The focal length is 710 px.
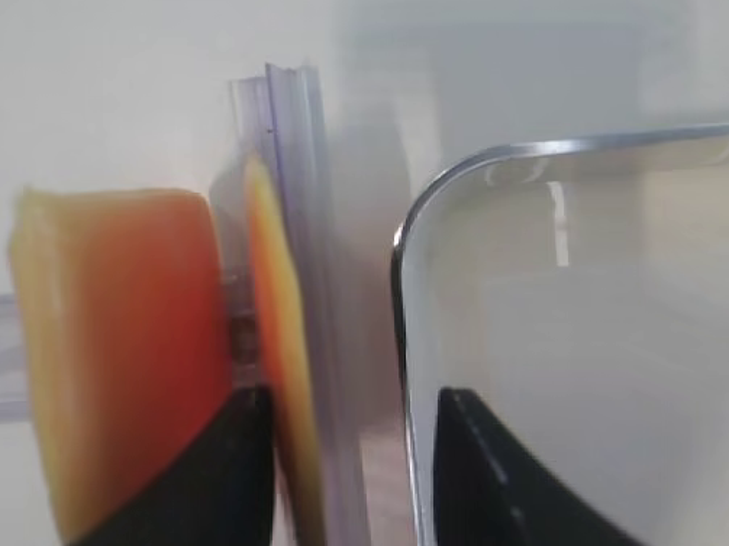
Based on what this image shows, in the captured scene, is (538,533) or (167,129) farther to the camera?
(167,129)

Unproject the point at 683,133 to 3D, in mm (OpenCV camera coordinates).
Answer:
(76, -33, 172)

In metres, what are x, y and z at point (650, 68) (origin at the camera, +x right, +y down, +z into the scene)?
(0.068, -0.049, 0.171)

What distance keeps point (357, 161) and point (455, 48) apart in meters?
0.036

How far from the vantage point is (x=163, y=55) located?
0.175 metres

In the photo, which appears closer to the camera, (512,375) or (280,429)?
(280,429)

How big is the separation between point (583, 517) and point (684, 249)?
12.1cm

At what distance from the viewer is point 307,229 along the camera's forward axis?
0.182 m

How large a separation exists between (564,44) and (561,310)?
6.7 cm

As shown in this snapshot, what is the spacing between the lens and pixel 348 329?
7.40 inches

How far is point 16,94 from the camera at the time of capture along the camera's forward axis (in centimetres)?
17.8

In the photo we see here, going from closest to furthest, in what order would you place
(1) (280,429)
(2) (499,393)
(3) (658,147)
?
(1) (280,429)
(3) (658,147)
(2) (499,393)

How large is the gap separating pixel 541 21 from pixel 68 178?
0.124 meters

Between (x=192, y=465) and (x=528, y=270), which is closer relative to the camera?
(x=192, y=465)

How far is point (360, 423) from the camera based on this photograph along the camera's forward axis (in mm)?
193

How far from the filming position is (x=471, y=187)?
179 mm

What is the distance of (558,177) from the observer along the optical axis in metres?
0.178

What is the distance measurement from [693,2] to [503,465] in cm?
13.1

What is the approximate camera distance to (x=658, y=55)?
17.0cm

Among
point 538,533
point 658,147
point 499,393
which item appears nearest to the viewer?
point 538,533

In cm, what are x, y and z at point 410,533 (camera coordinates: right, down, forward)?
(1.3, 7.2, 19.9)

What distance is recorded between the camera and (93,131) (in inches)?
7.06

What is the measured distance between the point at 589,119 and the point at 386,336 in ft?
0.244
